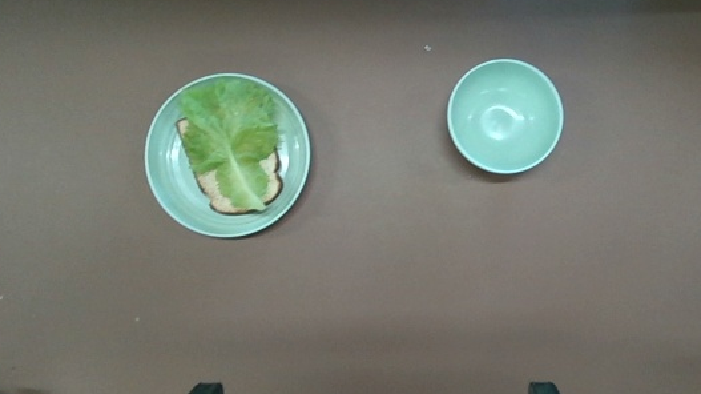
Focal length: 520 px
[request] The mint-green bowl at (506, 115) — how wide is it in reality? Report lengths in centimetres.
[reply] 13.9
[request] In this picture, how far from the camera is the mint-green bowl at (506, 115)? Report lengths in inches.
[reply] 25.3
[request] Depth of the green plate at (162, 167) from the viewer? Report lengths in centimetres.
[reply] 63.2
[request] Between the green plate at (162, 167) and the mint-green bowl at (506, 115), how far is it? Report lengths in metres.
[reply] 0.429
